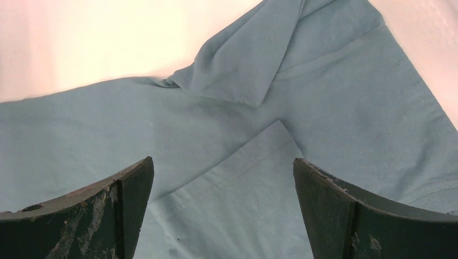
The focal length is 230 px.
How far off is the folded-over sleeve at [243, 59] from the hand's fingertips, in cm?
About 14.8 cm
